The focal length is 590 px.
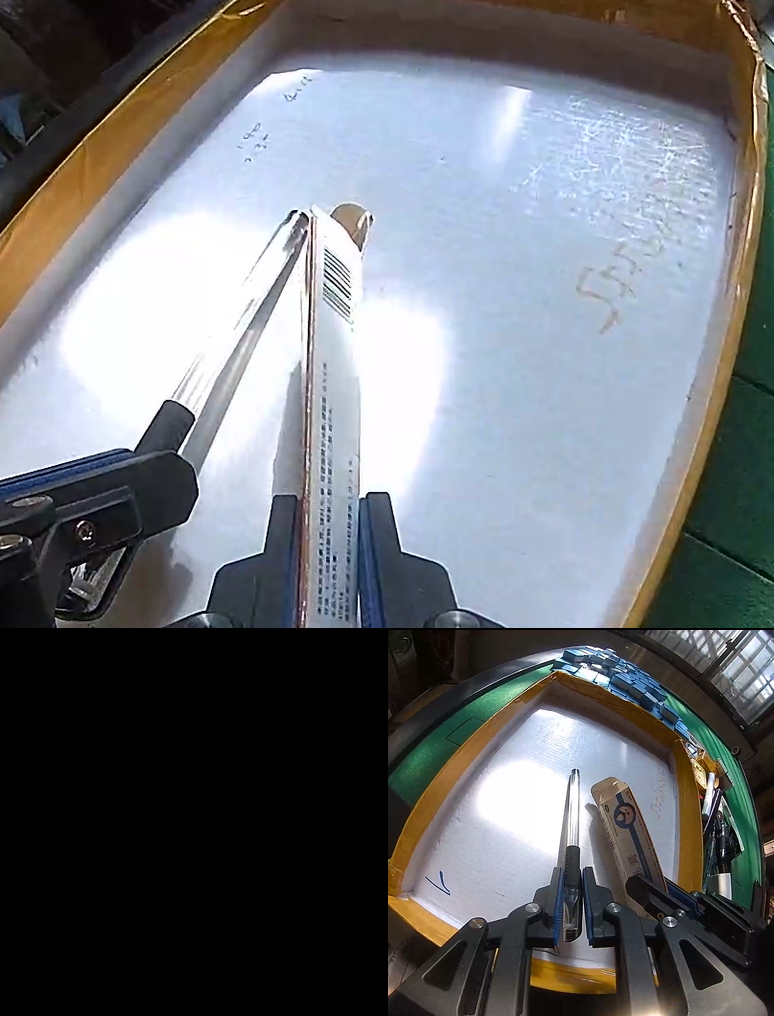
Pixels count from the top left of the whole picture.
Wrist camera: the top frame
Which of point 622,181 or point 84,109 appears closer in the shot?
point 622,181

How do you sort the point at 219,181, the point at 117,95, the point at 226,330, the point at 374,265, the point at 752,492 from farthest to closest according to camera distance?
the point at 117,95 → the point at 219,181 → the point at 374,265 → the point at 226,330 → the point at 752,492

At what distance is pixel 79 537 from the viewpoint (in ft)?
0.31

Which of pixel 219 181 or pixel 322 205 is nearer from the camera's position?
pixel 322 205

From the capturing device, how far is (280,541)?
0.10 meters

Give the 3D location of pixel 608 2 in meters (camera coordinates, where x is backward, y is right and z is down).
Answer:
(-0.206, 0.093, -0.128)

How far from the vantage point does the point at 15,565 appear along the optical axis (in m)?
0.07

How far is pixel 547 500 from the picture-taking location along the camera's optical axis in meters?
0.14

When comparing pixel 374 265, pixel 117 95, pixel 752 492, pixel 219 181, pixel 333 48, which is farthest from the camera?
pixel 117 95

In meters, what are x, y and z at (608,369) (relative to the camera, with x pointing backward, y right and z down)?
(-0.150, 0.060, 0.014)

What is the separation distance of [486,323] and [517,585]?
7.3cm

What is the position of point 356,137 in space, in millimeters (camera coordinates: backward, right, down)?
(-225, -11, -70)

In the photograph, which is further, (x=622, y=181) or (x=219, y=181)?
(x=219, y=181)

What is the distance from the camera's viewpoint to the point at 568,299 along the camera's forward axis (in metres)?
0.16

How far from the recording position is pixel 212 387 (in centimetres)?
15.3

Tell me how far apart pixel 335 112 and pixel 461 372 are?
0.440 feet

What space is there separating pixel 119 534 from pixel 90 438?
0.249ft

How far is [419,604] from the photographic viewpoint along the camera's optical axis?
8.4 centimetres

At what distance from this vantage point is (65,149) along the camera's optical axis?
0.971 feet

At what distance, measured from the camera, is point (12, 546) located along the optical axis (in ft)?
0.25

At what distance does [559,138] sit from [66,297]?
0.653 feet

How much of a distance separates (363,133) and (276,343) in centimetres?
9.8

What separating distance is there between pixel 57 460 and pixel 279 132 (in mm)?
157
